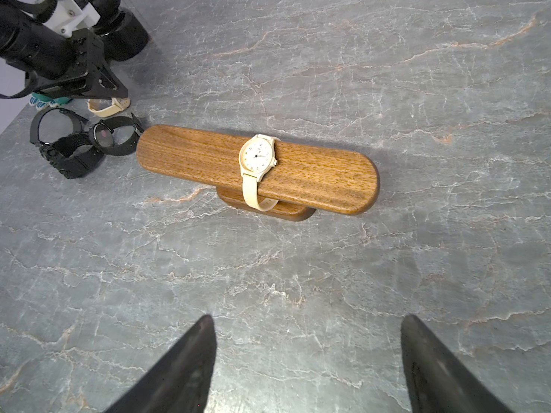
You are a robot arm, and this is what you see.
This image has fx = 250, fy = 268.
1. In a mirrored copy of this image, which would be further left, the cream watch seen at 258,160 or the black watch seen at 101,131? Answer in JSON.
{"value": "the cream watch"}
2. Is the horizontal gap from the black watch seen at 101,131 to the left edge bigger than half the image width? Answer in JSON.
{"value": "no"}
